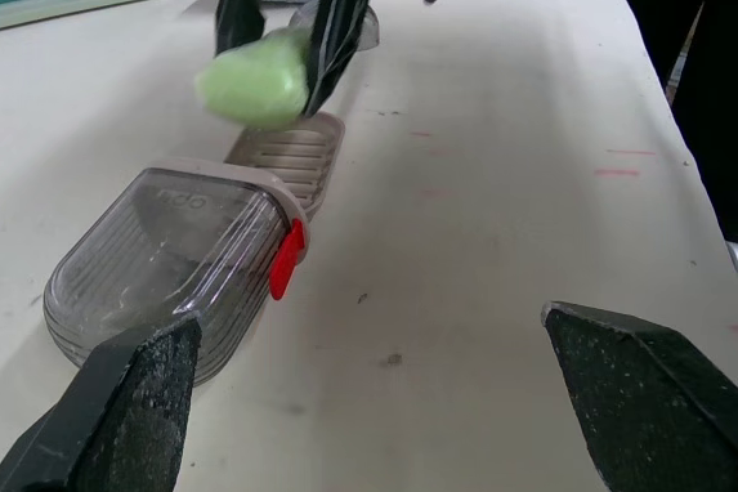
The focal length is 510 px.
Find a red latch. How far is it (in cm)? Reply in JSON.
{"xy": [283, 258], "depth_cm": 18.7}
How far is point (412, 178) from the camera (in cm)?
24.7
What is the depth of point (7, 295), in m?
0.218
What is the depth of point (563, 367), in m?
0.096
